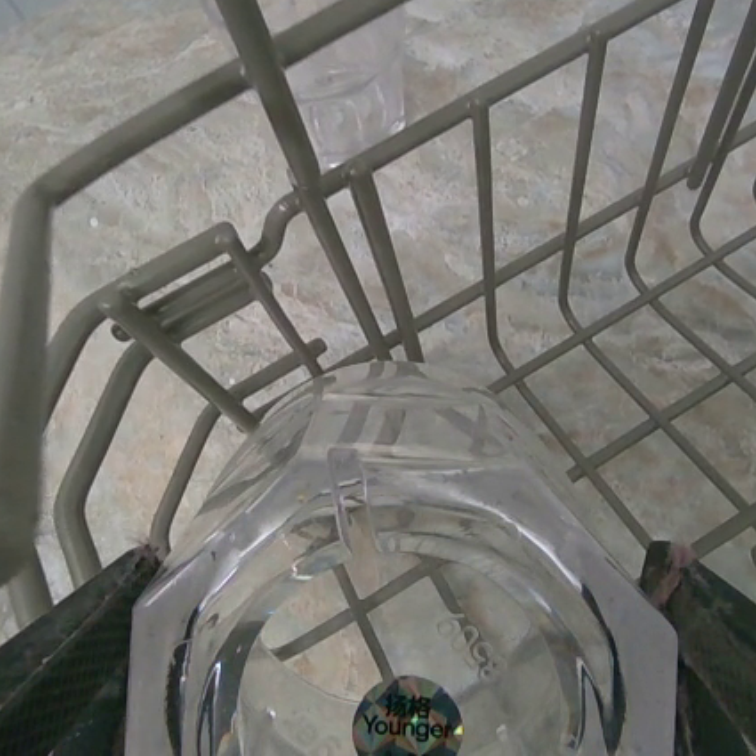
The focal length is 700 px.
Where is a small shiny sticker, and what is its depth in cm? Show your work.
Location: (404, 719)
Opposite edges: (354, 715), (459, 715)
Size in pixels = 459 - 354 = 105 px
Actual size ≈ 1.3 cm
Depth = focal length * actual size / size in pixels = 700 * 1.3 / 105 = 8.7 cm
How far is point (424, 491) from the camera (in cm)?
8.7
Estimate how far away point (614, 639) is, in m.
0.077
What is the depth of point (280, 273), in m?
0.320
